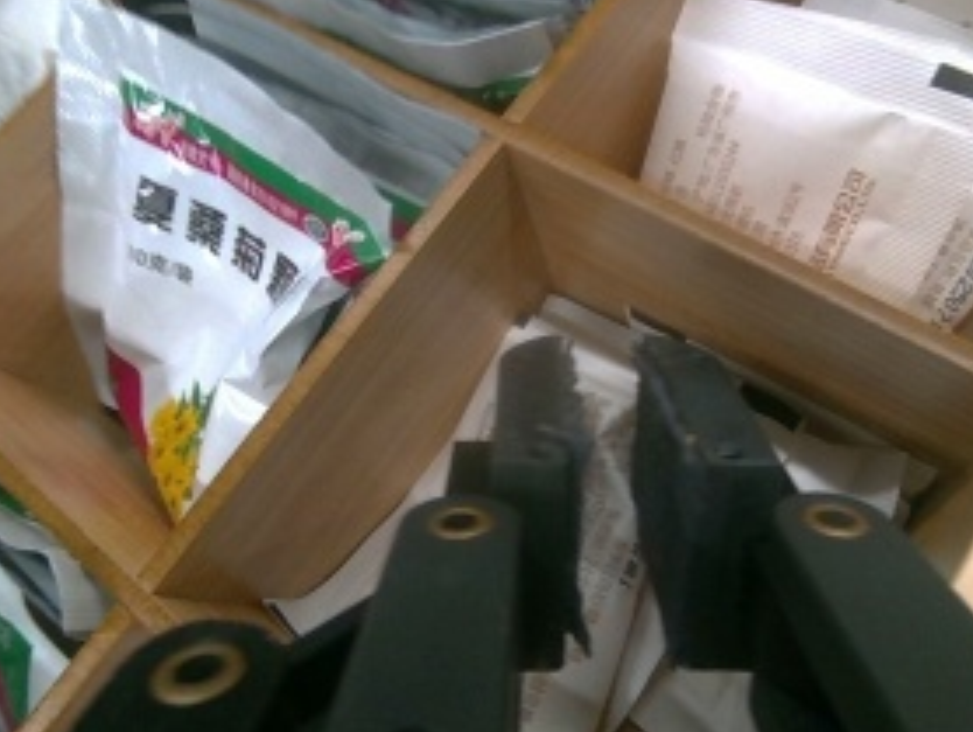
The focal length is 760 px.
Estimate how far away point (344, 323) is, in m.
0.09
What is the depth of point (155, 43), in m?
0.11
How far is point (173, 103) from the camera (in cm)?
11.2
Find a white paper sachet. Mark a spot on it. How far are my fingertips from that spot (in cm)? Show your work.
Where the fingertips would meet: at (590, 391), depth ~ 11.2 cm
White paper sachet: at (827, 124), depth ~ 11.0 cm
Ahead = object depth - fingertip depth = 11.0 - 11.2 = -0.2 cm
Right of the fingertips ~ 3.4 cm
Down from the fingertips ~ -3.9 cm
Straight-line distance = sqrt(ahead**2 + right**2 + down**2) = sqrt((-0.2)**2 + 3.4**2 + (-3.9)**2) = 5.2 cm
